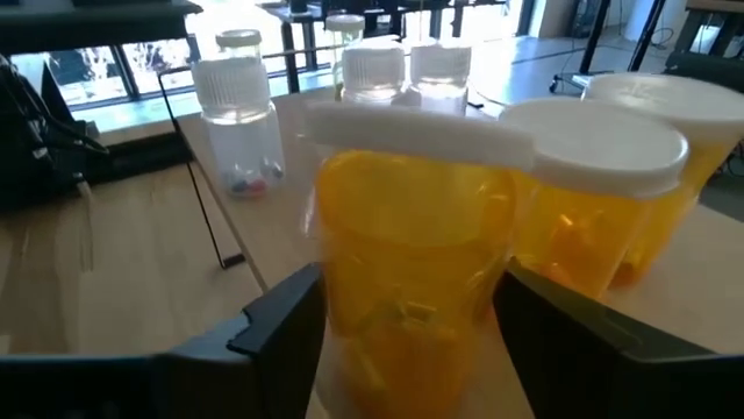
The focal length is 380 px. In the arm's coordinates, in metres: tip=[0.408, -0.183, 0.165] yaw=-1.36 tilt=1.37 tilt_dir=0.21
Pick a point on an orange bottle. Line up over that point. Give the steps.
Orange bottle: pixel (406, 243)
Going straight down, the gripper lands: below the picture
Offset right in the picture: about -0.004 m
Offset up in the picture: about -0.013 m, ignoring height (the point only appears above the landing spot because of the viewpoint)
Picture right, in the arm's axes = (cos(yaw), sin(yaw)) = (cos(-1.36), sin(-1.36)) = (0.209, -0.978)
Picture up, in the arm's axes = (-sin(yaw), cos(yaw)) = (0.978, 0.209)
Move = offset right * picture right + offset up * picture up = -0.004 * (0.209, -0.978) + (-0.013) * (0.978, 0.209) = (-0.014, 0.001) m
New position = tip + move = (0.408, -0.183) + (-0.014, 0.001) = (0.394, -0.182) m
Distance to move = sqrt((-0.014)^2 + 0.001^2) = 0.014 m
Lined up before moving (within 0.02 m)? 0.014 < 0.02, so yes
